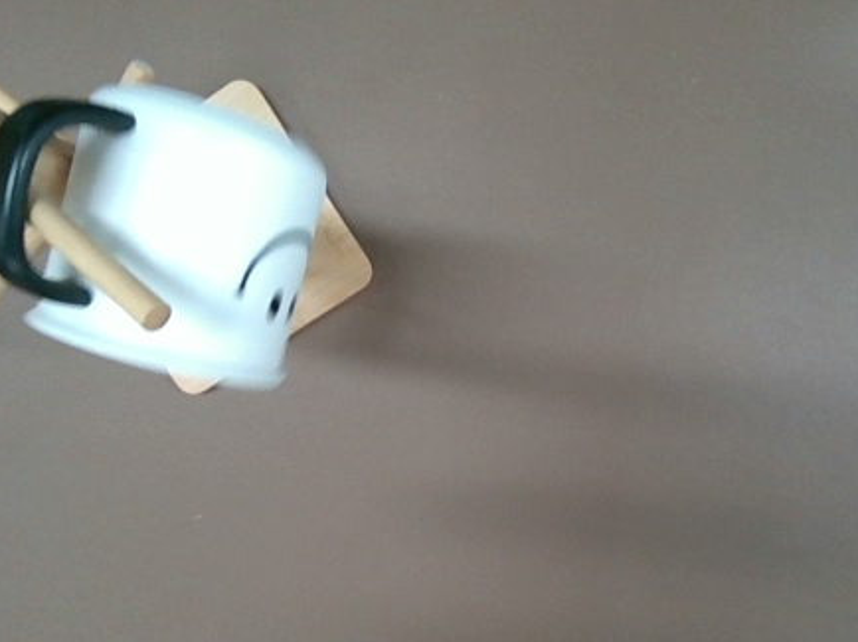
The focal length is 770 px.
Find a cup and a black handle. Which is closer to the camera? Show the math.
Cup: pixel (188, 190), depth ~ 24.6 cm
Black handle: pixel (22, 135), depth ~ 21.6 cm
Comparison: 21.6 < 24.6
Answer: black handle
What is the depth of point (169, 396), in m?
0.550
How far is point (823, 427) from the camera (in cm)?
57.0
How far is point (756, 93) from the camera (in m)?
0.535
